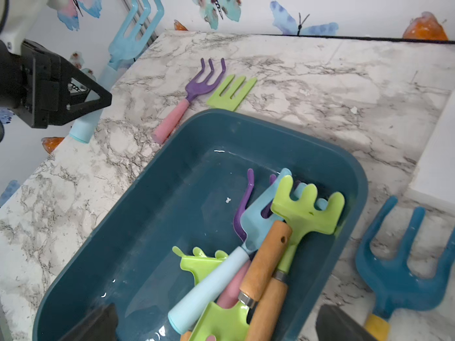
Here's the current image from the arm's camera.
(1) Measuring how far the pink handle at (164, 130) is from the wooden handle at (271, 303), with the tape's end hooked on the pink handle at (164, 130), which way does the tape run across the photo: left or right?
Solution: Right.
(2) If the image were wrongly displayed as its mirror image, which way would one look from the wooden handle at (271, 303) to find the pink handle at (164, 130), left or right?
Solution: Right.
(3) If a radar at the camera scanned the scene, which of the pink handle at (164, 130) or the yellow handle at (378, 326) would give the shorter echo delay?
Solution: The yellow handle.
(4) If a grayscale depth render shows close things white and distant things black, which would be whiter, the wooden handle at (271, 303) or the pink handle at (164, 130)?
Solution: The wooden handle.
